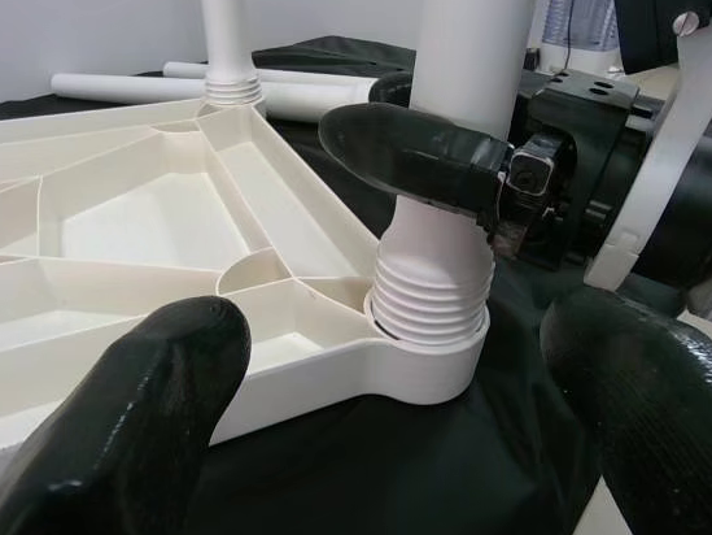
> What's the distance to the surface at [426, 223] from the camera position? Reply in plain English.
The estimated depth of the surface at [426, 223] from the camera is 17.1 centimetres.
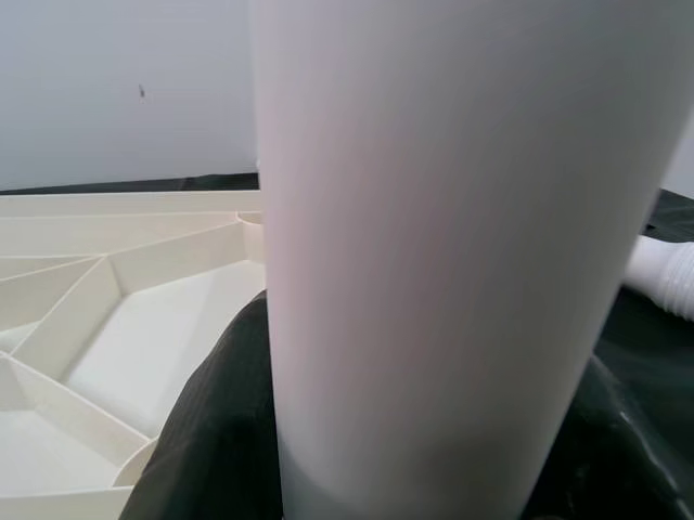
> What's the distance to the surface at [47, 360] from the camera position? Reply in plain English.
The estimated depth of the surface at [47, 360] from the camera is 17.7 centimetres.
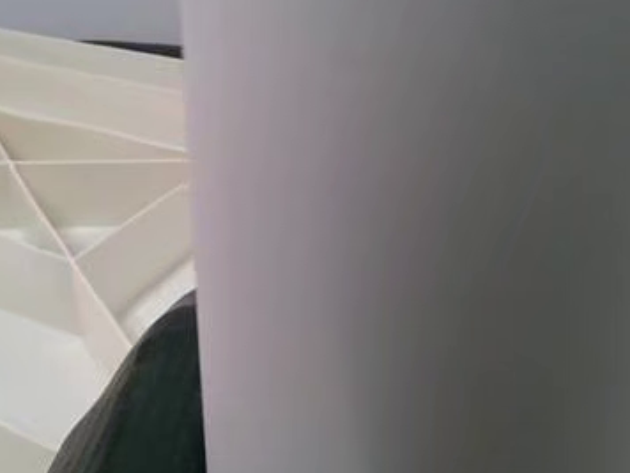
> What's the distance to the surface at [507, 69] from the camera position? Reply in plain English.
The estimated depth of the surface at [507, 69] from the camera is 4.1 centimetres.
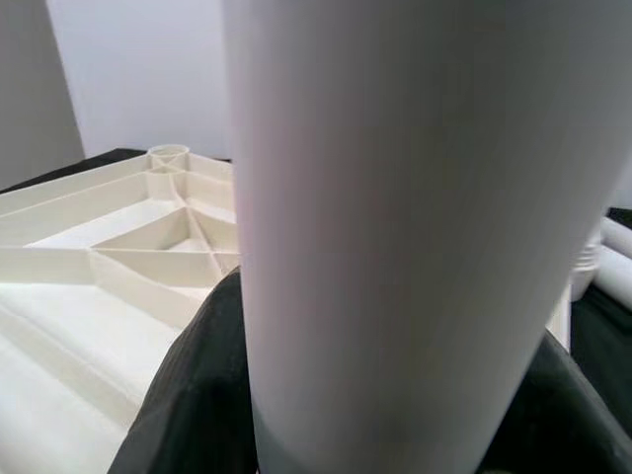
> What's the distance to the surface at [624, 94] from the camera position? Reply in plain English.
The estimated depth of the surface at [624, 94] from the camera is 4.2 centimetres.
